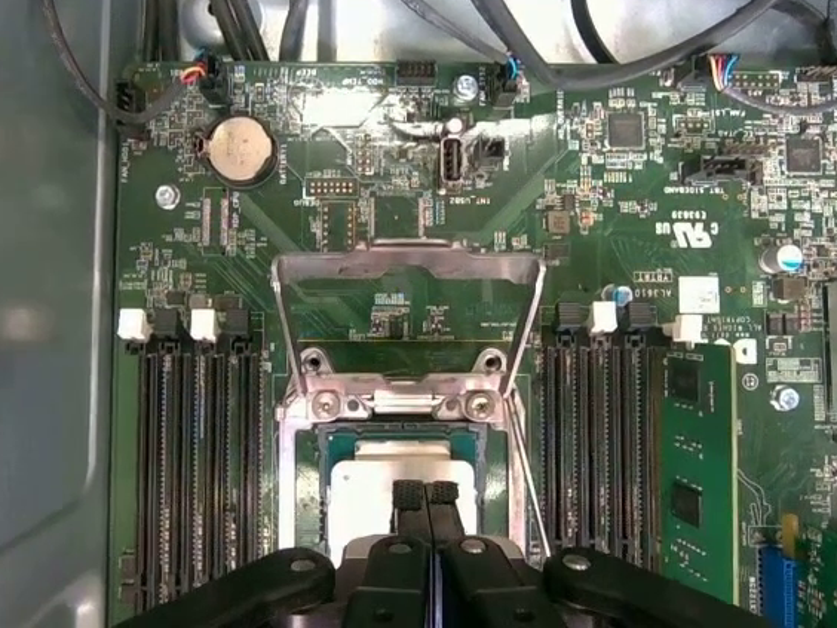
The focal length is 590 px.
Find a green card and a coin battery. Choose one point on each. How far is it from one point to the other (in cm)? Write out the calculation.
Green card: pixel (693, 463), depth ≈ 16.2 cm
Coin battery: pixel (239, 149), depth ≈ 18.1 cm
Difference across the image ≈ 15.9 cm
Depth difference = 18.1 - 16.2 = 1.9 cm
Total distance = √(difference across the image² + depth difference²) = √(15.9² + 1.9²) = 16.0 cm
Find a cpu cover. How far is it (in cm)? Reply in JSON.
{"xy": [410, 260], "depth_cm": 18.4}
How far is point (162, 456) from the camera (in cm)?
18.0
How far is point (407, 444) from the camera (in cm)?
17.6
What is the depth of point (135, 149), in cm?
18.7
